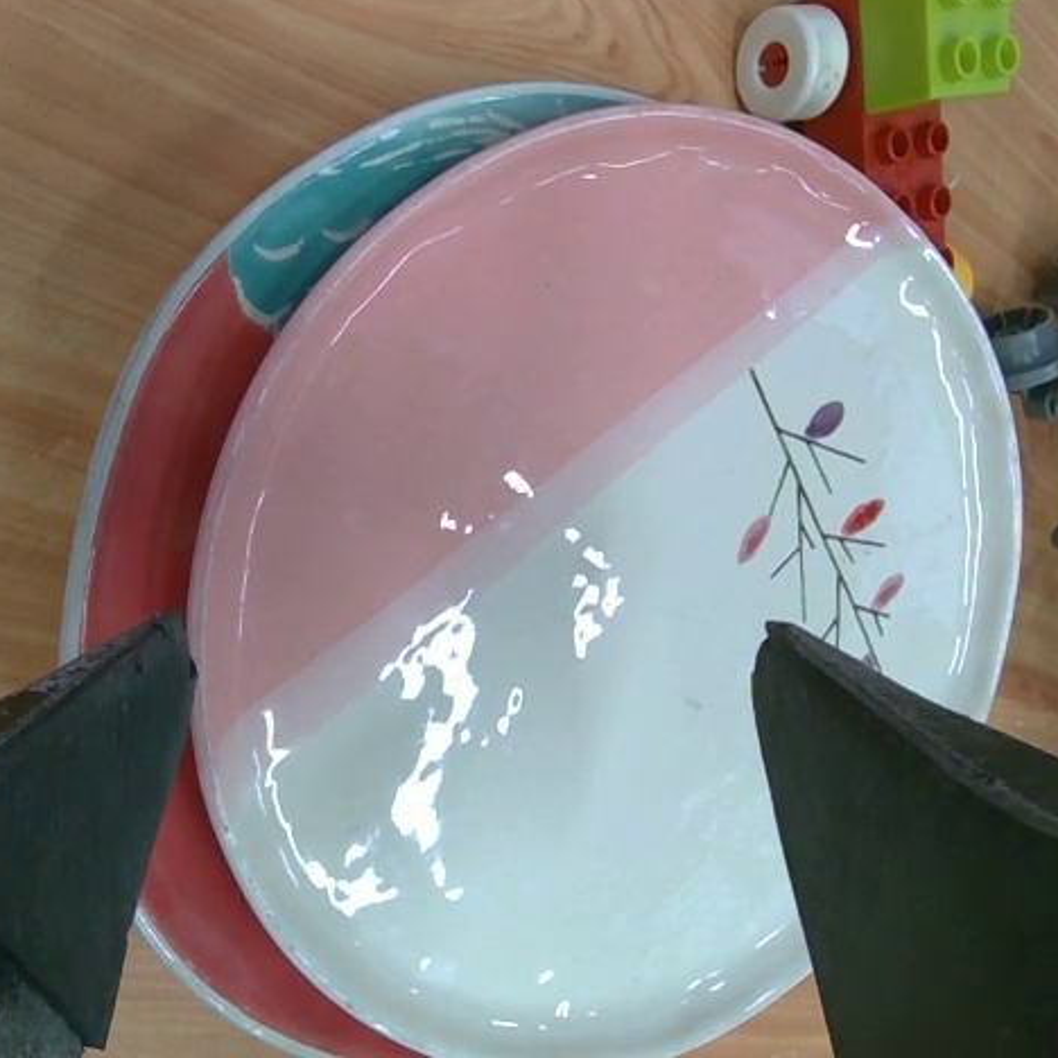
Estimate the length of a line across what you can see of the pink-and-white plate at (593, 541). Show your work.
Actual span ≈ 20.5 cm
Opposite edges: (316, 991), (867, 179)
Apparent span = sqrt((867 - 316)^2 + (991 - 179)^2) = 981 px
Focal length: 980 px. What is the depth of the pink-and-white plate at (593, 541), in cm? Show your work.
Depth = focal length * actual span / apparent span = 980 * 20.5 / 981 = 20.5 cm
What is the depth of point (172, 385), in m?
0.161
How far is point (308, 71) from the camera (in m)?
0.198
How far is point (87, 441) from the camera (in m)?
0.188
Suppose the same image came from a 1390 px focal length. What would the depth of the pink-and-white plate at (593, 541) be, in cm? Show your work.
Depth = focal length * actual span / apparent span = 1390 * 20.5 / 981 = 29.0 cm
